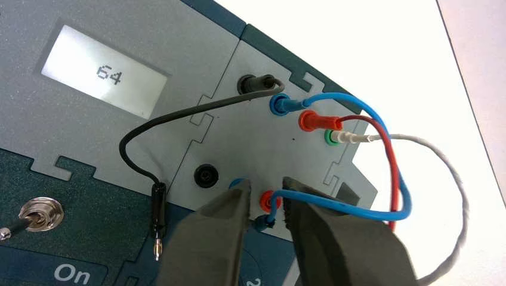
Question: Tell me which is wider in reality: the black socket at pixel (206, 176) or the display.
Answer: the display

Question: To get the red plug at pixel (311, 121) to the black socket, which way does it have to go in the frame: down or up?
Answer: down

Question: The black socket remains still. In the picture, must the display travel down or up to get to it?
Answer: down

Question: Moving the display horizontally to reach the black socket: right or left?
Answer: right

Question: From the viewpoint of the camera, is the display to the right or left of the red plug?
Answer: left

